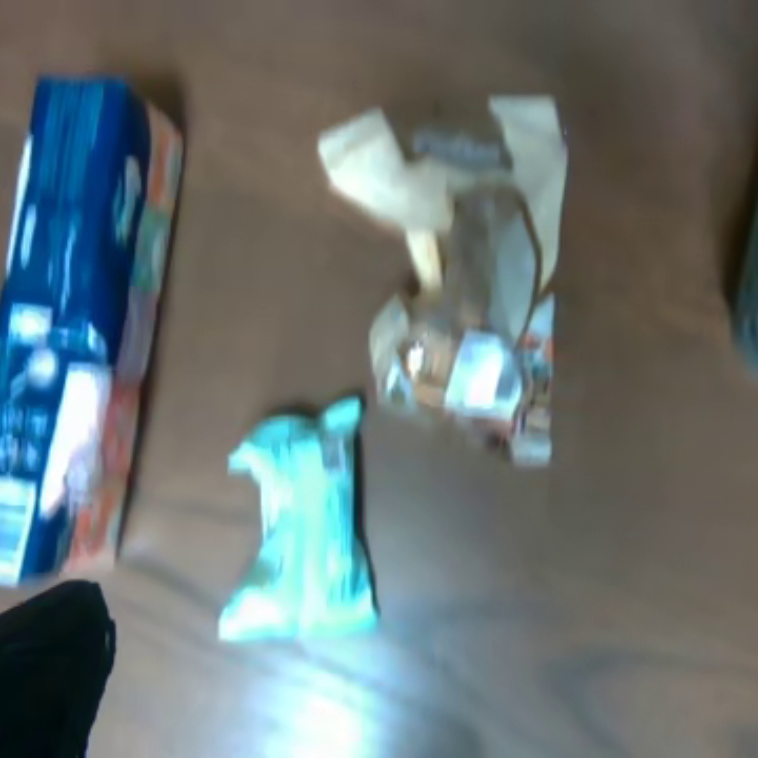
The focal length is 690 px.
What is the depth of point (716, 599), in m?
0.402
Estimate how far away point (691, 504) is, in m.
0.408
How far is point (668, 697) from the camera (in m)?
0.396
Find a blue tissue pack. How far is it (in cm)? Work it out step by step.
Position in the image: (100, 171)
Endpoints: (28, 577), (119, 80)
Apparent span = sqrt((119 - 28)**2 + (577 - 80)**2) = 505 px
Real span ~ 26.0 cm
Depth = focal length * real span / apparent span = 690 * 26.0 / 505 = 35.5 cm
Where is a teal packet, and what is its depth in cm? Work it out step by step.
Position in the image: (306, 592)
Endpoints: (283, 416), (298, 637)
Apparent span = sqrt((298 - 283)**2 + (637 - 416)**2) = 222 px
Real span ~ 12.3 cm
Depth = focal length * real span / apparent span = 690 * 12.3 / 222 = 38.2 cm
